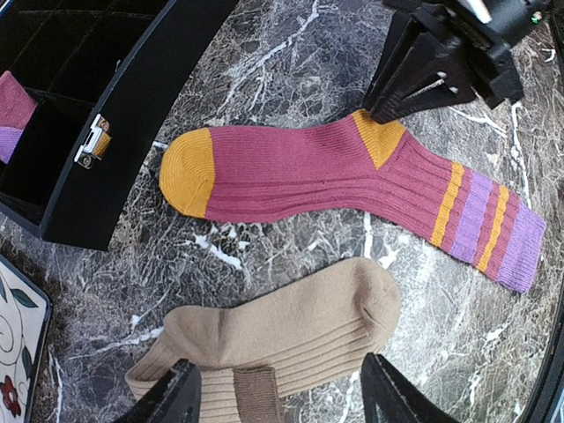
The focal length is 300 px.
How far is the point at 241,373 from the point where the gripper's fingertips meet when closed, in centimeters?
10.5

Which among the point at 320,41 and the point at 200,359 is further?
the point at 320,41

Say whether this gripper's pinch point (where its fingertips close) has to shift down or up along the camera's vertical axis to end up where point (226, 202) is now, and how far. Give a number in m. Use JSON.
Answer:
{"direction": "up", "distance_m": 0.061}

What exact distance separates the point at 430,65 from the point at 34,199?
11.88 inches

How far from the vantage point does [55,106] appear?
18.1 centimetres

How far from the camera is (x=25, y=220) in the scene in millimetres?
134

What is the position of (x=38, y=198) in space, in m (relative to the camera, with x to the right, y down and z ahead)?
(-0.197, -0.011, 0.198)

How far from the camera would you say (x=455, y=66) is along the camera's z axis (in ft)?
0.455

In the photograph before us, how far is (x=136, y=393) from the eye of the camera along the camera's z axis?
0.551ft

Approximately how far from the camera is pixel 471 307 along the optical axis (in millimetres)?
198

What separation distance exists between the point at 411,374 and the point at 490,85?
205mm

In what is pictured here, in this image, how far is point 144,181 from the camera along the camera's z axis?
218 mm

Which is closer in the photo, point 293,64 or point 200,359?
point 200,359

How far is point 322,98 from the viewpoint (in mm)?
232

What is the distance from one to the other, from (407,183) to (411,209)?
0.019 metres

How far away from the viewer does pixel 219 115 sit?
0.751 ft

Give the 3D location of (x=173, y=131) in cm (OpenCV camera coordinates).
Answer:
(-8.1, -6.4, 22.6)

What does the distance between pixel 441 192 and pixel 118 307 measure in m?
0.260

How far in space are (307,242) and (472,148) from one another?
0.564 ft

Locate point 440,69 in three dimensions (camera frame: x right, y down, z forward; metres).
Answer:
(0.097, -0.084, 0.145)

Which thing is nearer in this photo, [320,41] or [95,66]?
[95,66]

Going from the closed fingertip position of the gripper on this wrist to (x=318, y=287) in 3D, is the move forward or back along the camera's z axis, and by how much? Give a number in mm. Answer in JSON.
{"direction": "forward", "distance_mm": 103}

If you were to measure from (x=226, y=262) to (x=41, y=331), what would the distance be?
0.163 m

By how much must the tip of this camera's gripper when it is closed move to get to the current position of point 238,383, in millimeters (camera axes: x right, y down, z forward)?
(-27, 60, 86)

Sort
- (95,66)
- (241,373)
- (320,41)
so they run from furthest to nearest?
(320,41) > (95,66) > (241,373)

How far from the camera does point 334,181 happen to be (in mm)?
209

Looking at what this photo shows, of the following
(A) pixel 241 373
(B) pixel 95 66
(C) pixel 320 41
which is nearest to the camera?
(A) pixel 241 373
